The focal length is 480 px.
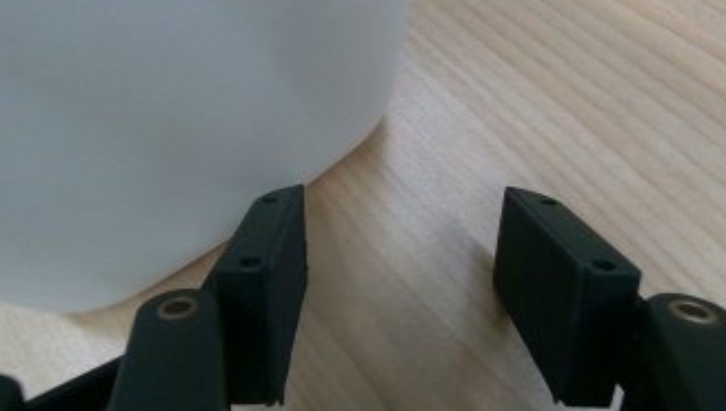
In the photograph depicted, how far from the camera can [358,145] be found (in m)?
0.13

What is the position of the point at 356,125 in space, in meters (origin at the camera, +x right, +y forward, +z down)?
(-0.002, 0.122, -0.020)

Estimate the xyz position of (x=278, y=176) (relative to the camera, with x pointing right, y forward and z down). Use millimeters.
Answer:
(-19, 110, -7)

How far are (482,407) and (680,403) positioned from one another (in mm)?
50

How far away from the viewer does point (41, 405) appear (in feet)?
0.20

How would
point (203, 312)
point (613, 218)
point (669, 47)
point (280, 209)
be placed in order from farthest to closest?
1. point (669, 47)
2. point (613, 218)
3. point (280, 209)
4. point (203, 312)

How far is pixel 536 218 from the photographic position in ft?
0.27

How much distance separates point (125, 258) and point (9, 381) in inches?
2.04

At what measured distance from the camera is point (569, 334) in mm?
72

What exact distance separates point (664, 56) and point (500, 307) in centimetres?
9.3

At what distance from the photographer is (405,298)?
109mm

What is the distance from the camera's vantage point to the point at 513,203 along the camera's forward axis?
0.09 m

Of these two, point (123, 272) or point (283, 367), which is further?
point (123, 272)

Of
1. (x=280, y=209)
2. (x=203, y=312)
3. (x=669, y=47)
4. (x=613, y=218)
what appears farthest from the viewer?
(x=669, y=47)

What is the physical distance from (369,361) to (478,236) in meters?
0.04

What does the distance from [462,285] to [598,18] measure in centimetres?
9.6

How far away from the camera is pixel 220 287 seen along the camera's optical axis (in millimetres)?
69

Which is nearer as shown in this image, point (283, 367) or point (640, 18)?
point (283, 367)

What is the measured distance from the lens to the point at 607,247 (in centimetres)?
7.5

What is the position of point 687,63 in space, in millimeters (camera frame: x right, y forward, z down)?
(93, 139, -41)

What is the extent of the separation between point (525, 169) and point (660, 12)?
0.244 feet

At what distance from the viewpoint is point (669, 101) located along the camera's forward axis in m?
0.13
